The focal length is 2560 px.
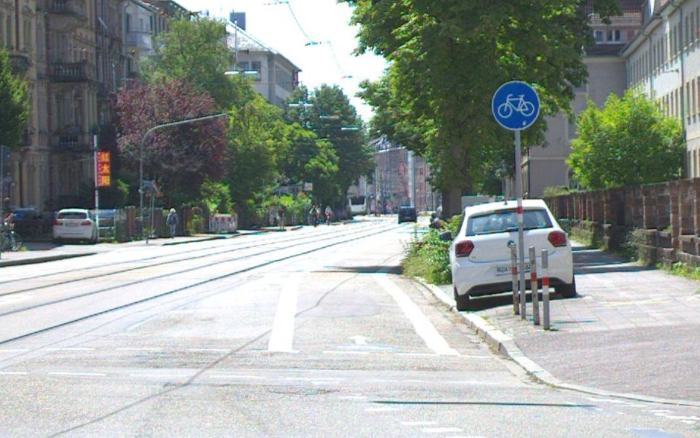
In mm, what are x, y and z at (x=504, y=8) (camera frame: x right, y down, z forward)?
(3095, -4175, 51006)

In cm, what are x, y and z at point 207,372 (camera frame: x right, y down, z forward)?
(-127, 137, 2297)

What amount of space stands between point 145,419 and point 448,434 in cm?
242

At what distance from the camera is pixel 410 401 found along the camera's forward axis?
19931 mm

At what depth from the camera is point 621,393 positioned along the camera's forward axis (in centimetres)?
2112

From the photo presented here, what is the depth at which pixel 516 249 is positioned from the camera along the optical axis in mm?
35463

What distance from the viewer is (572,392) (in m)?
21.1

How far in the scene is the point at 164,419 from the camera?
1802cm

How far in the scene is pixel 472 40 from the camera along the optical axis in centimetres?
5275

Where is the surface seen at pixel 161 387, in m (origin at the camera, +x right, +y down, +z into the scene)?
(-1.54, 1.38, 21.01)

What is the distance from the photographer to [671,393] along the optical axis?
20849mm

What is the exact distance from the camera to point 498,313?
34356 millimetres

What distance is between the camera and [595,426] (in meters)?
17.5
